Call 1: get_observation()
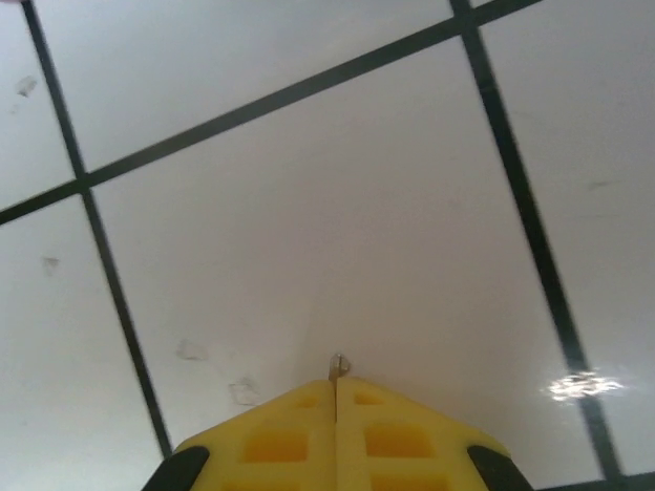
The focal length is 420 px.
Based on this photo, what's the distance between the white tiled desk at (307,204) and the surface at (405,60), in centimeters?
4 centimeters

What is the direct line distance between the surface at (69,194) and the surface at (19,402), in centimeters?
6 centimeters

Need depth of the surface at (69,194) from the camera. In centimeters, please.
11 centimeters

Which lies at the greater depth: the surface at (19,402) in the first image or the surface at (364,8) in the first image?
The surface at (19,402) in the first image

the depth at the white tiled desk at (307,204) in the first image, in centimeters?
9 centimeters

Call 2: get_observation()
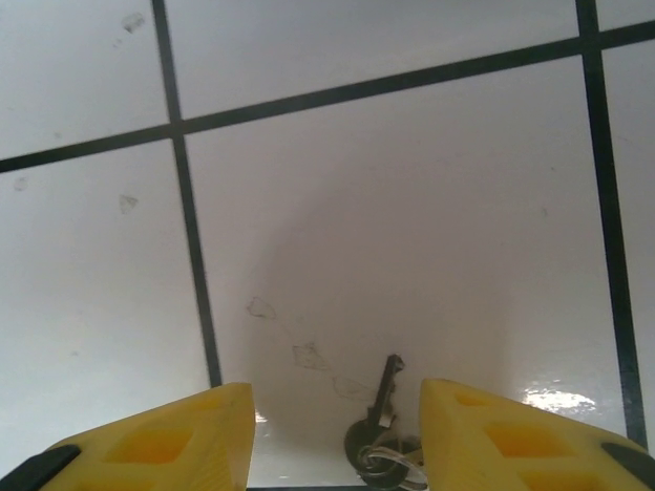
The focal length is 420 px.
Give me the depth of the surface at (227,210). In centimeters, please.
11 centimeters

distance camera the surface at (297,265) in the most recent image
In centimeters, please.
11 centimeters

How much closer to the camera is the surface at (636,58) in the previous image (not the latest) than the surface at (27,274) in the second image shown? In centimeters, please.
4 centimeters

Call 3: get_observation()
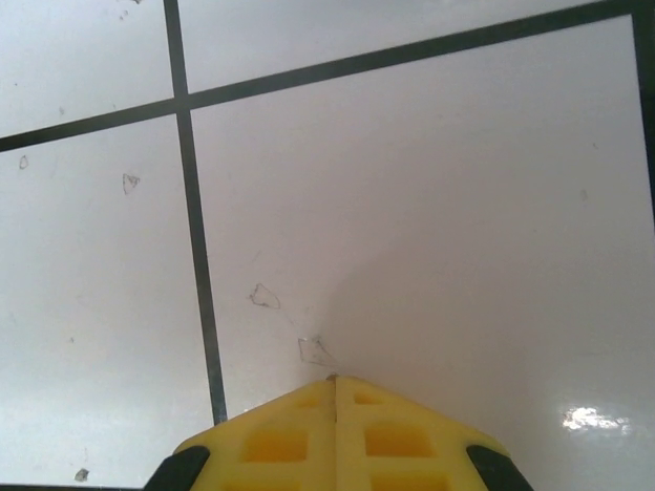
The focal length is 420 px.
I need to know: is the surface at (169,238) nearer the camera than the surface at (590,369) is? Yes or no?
No

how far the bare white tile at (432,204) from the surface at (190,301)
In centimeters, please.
6 centimeters

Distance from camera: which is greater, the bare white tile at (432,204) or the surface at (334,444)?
The bare white tile at (432,204)

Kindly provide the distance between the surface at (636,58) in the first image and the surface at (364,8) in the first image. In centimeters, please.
5 centimeters

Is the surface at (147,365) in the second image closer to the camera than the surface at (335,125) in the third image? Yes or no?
No

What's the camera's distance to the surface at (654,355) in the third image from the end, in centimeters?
8 centimeters

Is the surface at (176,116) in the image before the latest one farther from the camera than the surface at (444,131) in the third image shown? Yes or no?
Yes

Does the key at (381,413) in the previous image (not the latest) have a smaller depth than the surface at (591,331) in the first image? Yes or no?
No

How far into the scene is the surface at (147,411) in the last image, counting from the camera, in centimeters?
11 centimeters

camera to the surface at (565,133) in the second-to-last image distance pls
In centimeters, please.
9 centimeters

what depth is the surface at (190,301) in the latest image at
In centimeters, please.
10 centimeters

